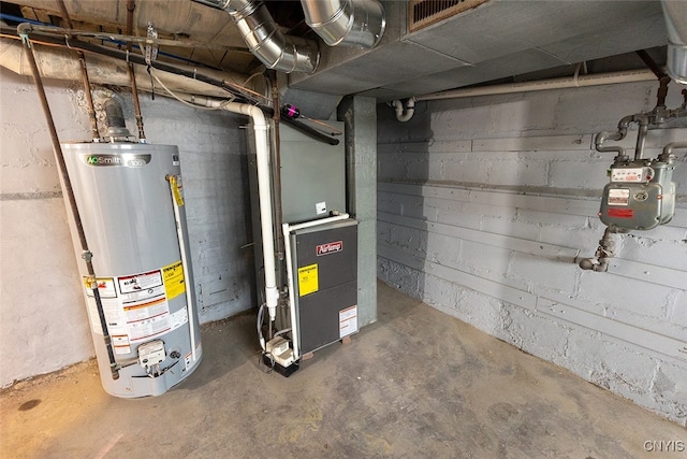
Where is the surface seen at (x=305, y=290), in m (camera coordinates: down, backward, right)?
(0.38, -1.98, -0.24)

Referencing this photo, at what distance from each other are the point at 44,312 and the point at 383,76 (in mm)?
2343

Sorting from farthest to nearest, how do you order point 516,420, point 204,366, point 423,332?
point 423,332 → point 204,366 → point 516,420

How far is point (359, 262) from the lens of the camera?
94.1 inches

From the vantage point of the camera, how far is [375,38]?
1221 mm

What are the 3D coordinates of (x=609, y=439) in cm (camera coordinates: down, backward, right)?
(102, -155, 129)

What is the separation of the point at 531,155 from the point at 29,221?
297 cm

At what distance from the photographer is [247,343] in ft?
7.59

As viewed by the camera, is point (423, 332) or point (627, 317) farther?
point (423, 332)

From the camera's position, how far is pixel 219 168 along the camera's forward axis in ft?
7.91

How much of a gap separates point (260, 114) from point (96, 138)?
0.81 m

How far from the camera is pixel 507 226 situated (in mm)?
2207

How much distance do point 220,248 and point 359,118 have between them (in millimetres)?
1451

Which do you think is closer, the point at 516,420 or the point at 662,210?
the point at 662,210

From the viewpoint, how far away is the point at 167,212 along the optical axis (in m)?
1.67

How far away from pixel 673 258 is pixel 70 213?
2953 millimetres

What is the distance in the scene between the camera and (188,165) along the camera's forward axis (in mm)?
2275

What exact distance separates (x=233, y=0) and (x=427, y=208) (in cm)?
205

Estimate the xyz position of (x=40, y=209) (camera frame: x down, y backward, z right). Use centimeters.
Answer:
(-11, -178, -170)

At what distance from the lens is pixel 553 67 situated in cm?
169

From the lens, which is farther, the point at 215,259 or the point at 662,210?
the point at 215,259

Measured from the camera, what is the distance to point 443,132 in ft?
8.27

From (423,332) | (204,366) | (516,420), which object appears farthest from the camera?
(423,332)
